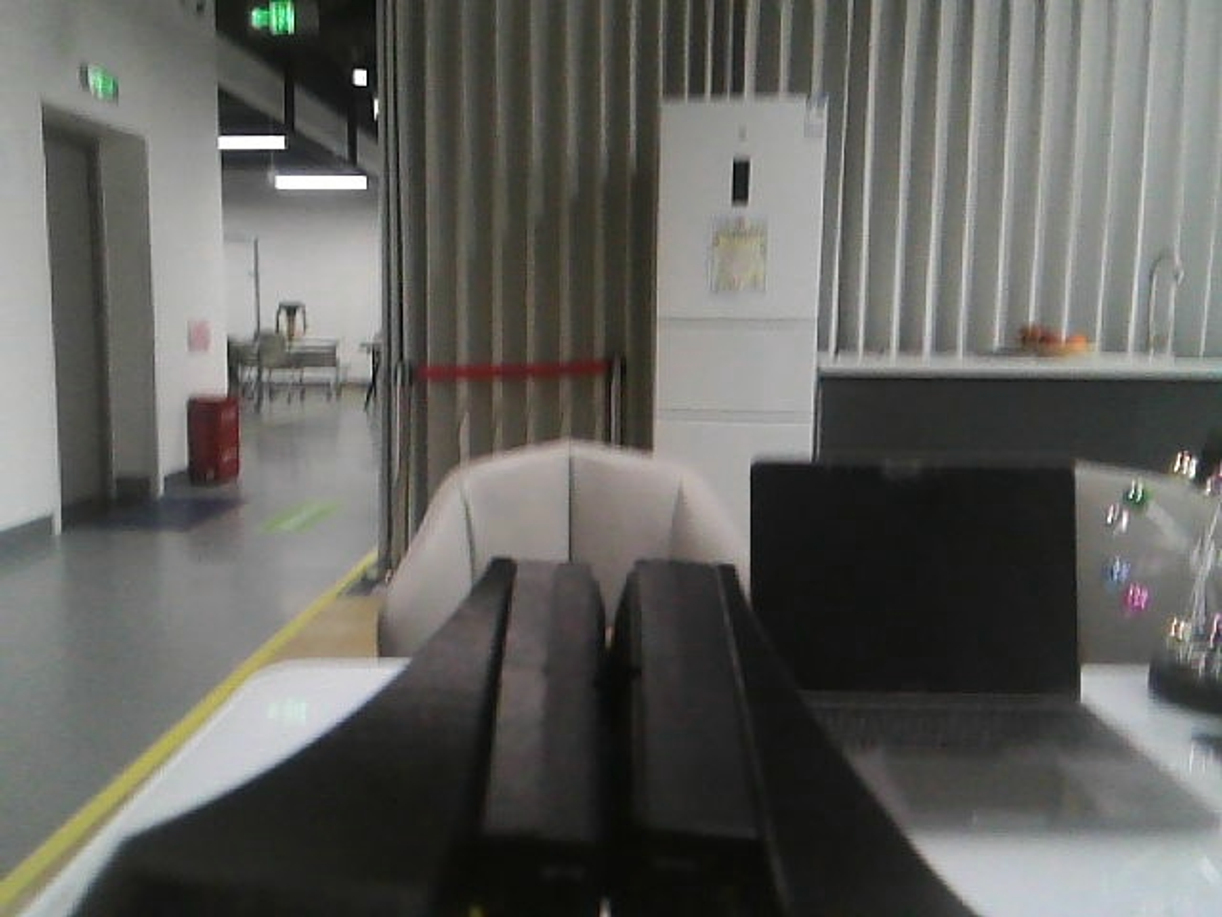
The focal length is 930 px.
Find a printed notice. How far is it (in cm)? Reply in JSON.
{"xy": [739, 237], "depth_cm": 343.2}
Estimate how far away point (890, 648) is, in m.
0.87
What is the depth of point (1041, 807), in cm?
65.7
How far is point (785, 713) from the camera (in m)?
0.09
